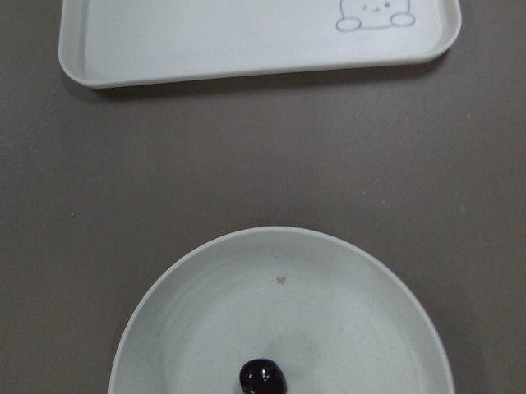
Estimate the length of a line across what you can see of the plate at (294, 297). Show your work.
True size ≈ 17.6 cm
Edge pixels: (135, 310), (423, 310)
Apparent size = 423 - 135 = 288 px
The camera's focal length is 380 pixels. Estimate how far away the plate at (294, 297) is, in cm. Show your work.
Distance from the camera = focal length * true size / apparent size = 380 * 17.6 / 288 = 23.2 cm
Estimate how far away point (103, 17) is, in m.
0.324
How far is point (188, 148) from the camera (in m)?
0.293
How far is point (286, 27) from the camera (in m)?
0.305
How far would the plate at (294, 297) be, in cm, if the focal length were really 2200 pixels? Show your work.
Distance from the camera = focal length * true size / apparent size = 2200 * 17.6 / 288 = 134.4 cm
